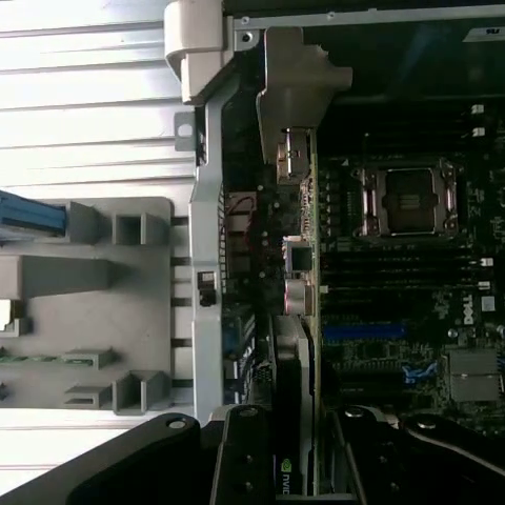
[request] Is the processor socket narrow enough for gripper fingers that max out at 2 in? Answer in JSON.
[reply] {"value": false}
[request] what move in the camera's directions, left/right, up/down and forward/back, gets the motherboard seen at (442, 289) to where the processor socket seen at (407, 197) is? In inches, please. Count left and down and forward as positive. Answer in JSON.
[reply] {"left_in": 1.2, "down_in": -3.3, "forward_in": 0.1}
